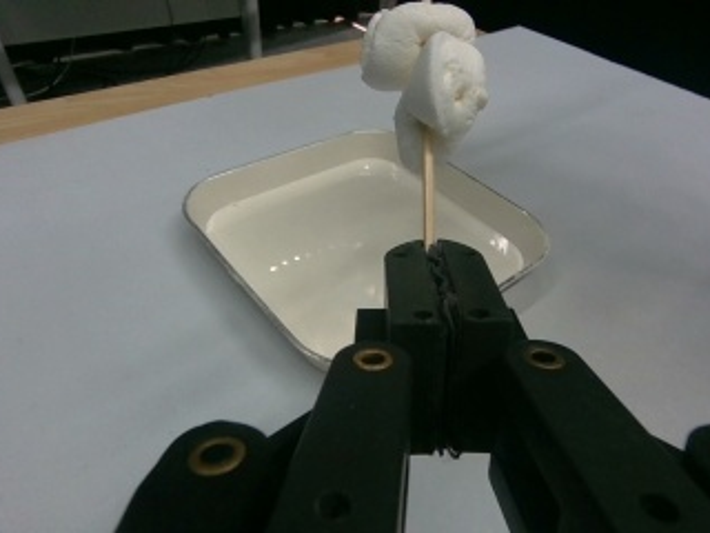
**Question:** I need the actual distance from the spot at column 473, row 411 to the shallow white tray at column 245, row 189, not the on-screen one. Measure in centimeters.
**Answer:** 22.7

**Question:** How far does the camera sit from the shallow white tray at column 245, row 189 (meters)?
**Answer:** 0.280

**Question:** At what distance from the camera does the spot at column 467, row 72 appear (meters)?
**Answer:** 0.145

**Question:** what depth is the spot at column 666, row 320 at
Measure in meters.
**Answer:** 0.232

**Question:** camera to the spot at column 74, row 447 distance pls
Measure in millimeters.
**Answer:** 175

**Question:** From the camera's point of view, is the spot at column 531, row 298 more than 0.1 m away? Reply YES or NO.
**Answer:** YES

